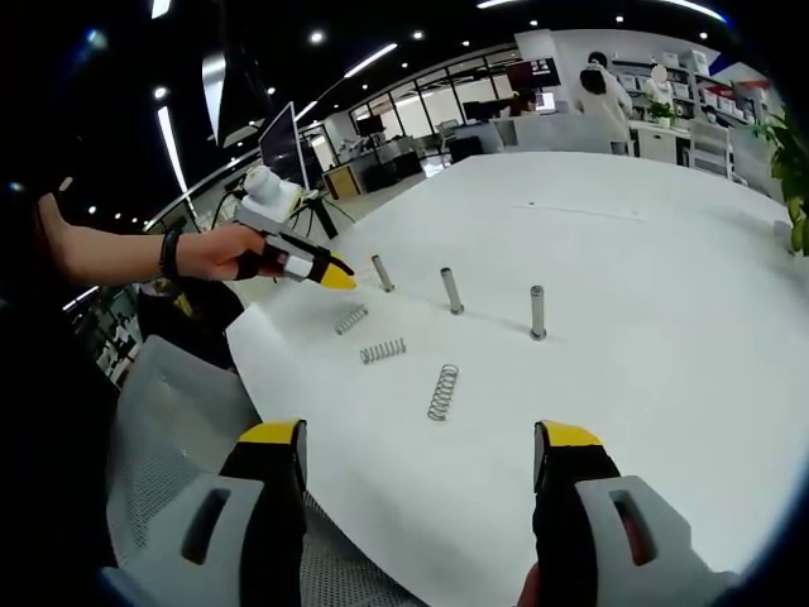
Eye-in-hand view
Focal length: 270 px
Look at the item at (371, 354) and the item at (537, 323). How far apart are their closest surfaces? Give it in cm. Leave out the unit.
13.7

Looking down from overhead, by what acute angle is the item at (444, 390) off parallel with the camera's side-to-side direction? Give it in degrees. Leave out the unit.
68

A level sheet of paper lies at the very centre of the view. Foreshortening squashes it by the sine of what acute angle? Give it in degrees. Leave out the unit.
34

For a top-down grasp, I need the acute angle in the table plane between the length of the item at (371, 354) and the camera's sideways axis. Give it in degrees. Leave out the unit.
7

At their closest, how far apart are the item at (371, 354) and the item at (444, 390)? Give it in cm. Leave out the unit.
5.7

